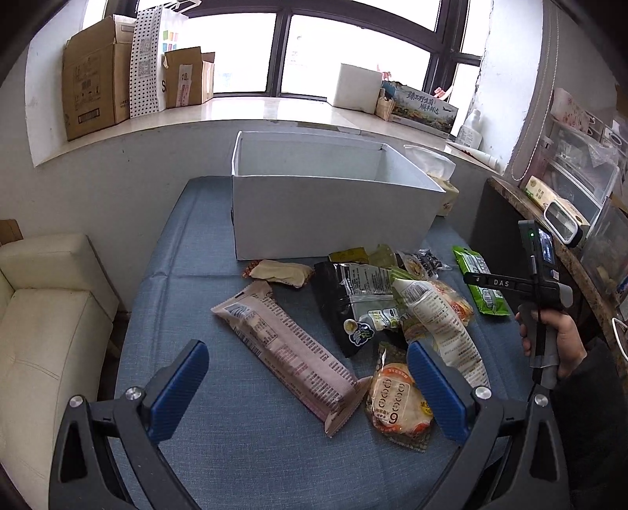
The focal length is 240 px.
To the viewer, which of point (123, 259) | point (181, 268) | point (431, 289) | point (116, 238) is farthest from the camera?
point (123, 259)

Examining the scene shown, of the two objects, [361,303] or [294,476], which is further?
[361,303]

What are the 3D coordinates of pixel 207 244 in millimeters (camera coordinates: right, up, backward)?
(-146, 39, -322)

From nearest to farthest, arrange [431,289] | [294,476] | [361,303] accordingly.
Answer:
[294,476] → [431,289] → [361,303]

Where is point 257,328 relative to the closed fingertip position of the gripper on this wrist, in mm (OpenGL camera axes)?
(-49, -18, -89)

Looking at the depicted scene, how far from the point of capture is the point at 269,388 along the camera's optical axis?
8.00 inches

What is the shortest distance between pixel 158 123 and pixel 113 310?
2.157ft

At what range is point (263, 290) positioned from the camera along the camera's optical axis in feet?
0.89

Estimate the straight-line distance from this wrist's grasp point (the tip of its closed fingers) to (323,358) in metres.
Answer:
0.09

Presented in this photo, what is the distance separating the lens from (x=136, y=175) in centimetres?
42.2

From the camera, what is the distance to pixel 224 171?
478 millimetres

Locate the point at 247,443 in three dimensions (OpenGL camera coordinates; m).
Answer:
(-0.054, -0.146, -0.163)

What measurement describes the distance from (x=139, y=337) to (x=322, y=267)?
0.722ft

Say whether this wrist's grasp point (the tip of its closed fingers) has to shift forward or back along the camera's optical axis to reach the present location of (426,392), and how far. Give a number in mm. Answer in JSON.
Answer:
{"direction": "back", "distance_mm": 46}

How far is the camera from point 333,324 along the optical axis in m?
0.24

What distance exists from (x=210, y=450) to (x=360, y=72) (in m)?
1.00

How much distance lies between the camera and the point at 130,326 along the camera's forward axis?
0.705 ft

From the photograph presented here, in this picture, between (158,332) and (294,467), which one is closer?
(294,467)

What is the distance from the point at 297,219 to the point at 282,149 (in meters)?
0.20

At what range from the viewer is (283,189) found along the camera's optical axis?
0.807 feet

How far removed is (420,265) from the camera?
0.32 meters

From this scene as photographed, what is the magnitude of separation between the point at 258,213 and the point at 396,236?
7.86 inches

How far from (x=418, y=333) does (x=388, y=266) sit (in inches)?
4.56

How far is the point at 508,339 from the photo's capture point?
0.27m

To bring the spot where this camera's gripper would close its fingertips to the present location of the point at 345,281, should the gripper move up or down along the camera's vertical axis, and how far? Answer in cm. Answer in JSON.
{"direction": "up", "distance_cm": 2.5}

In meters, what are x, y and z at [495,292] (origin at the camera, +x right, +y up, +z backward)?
(0.311, -0.034, -0.317)

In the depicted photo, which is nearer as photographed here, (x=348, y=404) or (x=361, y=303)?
(x=348, y=404)
